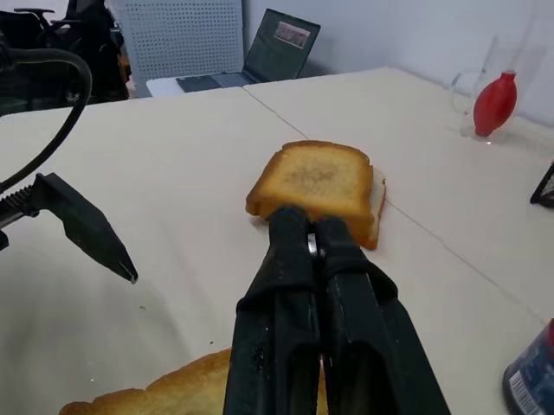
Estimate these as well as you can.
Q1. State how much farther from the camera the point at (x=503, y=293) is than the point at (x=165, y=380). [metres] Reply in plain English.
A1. Something like 0.089m.

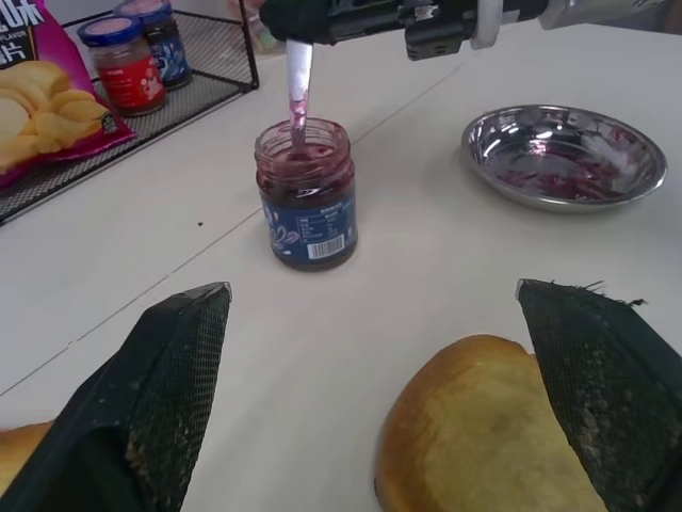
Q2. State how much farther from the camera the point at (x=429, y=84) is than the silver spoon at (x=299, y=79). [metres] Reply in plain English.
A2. Something like 0.236m.

